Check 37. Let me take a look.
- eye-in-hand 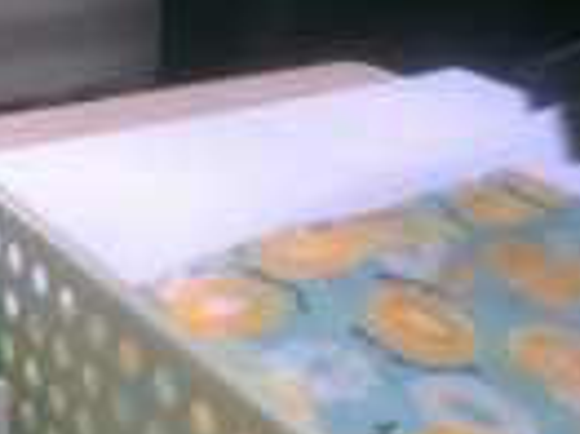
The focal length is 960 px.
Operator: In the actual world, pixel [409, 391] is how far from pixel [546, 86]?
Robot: about 5.5 in
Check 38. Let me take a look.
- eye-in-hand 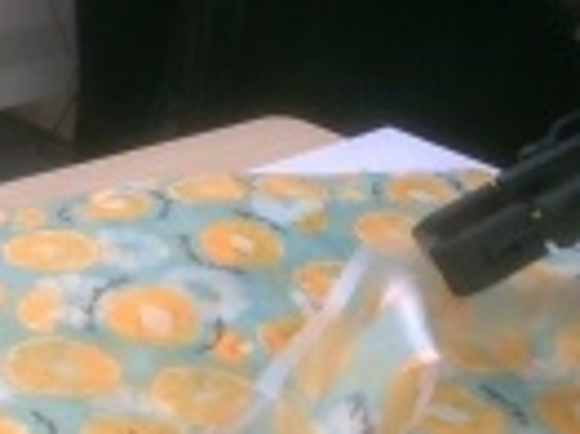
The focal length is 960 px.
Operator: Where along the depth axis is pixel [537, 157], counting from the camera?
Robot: about 16.1 in
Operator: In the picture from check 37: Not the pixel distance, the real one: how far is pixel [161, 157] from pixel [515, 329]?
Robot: about 8.5 in
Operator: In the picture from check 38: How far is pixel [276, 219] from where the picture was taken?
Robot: about 22.2 in
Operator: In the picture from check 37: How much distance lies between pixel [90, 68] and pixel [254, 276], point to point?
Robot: about 61.3 in
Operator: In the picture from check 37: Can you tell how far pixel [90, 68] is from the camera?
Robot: about 74.6 in
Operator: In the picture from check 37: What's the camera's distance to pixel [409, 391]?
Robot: about 14.4 in
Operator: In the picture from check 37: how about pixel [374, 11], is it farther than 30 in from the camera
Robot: yes
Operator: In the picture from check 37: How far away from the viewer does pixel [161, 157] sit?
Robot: about 20.9 in
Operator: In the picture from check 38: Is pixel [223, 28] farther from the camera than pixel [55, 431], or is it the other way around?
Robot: pixel [223, 28]
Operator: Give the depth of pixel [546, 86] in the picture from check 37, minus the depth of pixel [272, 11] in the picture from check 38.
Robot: -44.6 in
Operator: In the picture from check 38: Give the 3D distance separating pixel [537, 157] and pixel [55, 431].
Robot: about 8.7 in
